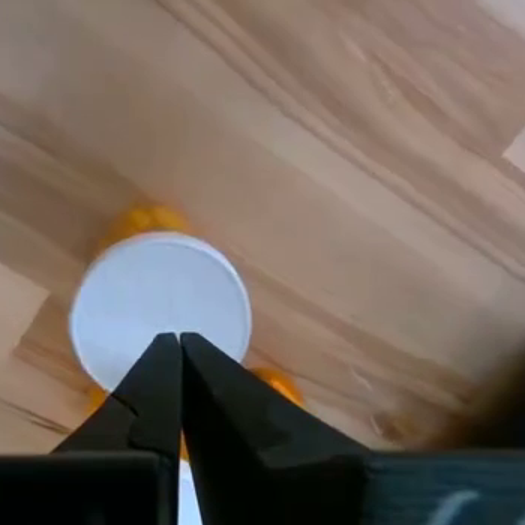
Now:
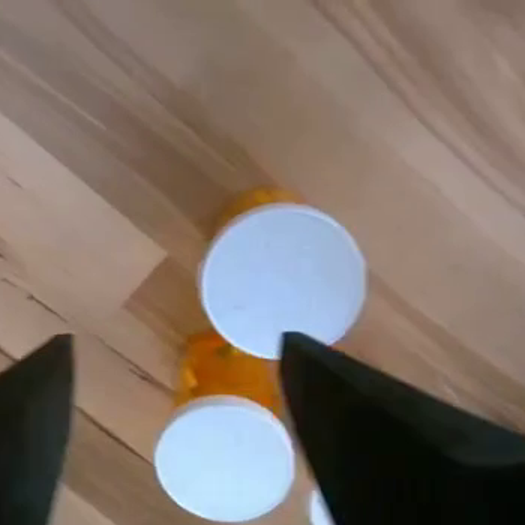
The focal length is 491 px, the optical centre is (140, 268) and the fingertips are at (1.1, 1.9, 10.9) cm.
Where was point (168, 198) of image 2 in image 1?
[39, 232]
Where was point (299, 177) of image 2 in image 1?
[178, 190]
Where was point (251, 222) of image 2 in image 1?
[115, 259]
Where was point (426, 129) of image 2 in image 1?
[296, 124]
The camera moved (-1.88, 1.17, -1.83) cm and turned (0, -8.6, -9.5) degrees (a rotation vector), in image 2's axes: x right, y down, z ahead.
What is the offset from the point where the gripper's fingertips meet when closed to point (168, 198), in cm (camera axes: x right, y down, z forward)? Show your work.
Match in image 1: (39, 232)
Lens distortion: small
Without the rotation = (39, 232) rotated by (0, 8.6, 9.5) degrees = (121, 223)
Shift in x = 121 - 168 = -47 px
Pixels from centre = 121 - 140 = -19 px
Depth = (focal length × move right - pixels from centre × move ahead) / shift = (491 × (-1.88) - (-19) × (-1.83)) / (-47) = (-923.08 - 34.77) / (-47) = -957.85 / (-47) = 20.4 cm
Right of the camera = (x - centre x) × depth / focal length = (168 - 140) × 20.4 / 491 = 1.2 cm
Down from the camera = (y - centre y) × depth / focal length = (198 - 268) × 20.4 / 491 = -2.9 cm
Offset = (right, down, depth) - fingertips = (1.2, -2.9, 20.4) - (1.1, 1.9, 10.9) = (0.1, -4.8, 9.5) cm
Between the fingers? no
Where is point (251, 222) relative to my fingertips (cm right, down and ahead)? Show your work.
Match in image 1: (115, 259)
Lens distortion: small
Without the rotation = (115, 259) rotated by (0, 8.6, 9.5) degrees = (190, 261)
Shift in x = 190 - 251 = -61 px
Pixels from centre = 190 - 140 = 50 px
Depth = (focal length × move right - pixels from centre × move ahead) / shift = (491 × (-1.88) - 50 × (-1.83)) / (-61) = (-923.08 - (-91.5)) / (-61) = -831.58 / (-61) = 13.6 cm
Right of the camera = (x - centre x) × depth / focal length = (251 - 140) × 13.6 / 491 = 3.1 cm
Down from the camera = (y - centre y) × depth / focal length = (222 - 268) × 13.6 / 491 = -1.3 cm
Offset = (right, down, depth) - fingertips = (3.1, -1.3, 13.6) - (1.1, 1.9, 10.9) = (2.0, -3.2, 2.7) cm
Between the fingers? no
